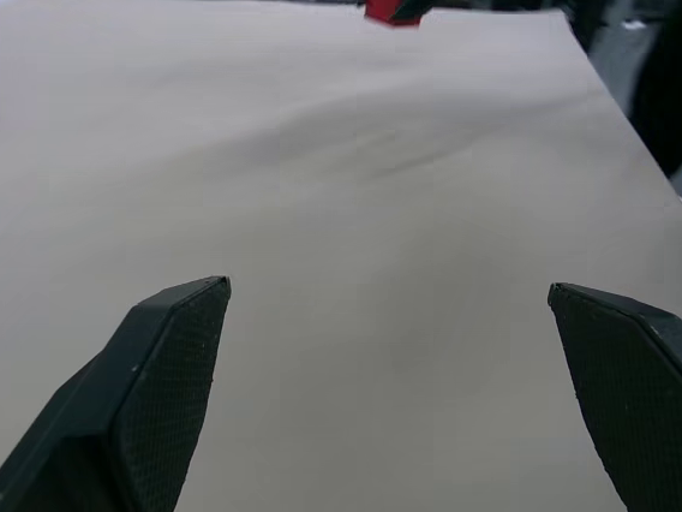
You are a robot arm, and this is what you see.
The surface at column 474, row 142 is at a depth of 34.0 cm.
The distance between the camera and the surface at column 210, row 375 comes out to 9.0 cm.
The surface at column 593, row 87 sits 52.0 cm from the camera.
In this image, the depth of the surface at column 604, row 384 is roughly 7.8 cm.
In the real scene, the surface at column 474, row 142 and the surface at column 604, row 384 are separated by 28.7 cm, point to point.
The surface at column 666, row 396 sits 6.3 cm from the camera.
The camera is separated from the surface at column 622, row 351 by 7.4 cm.
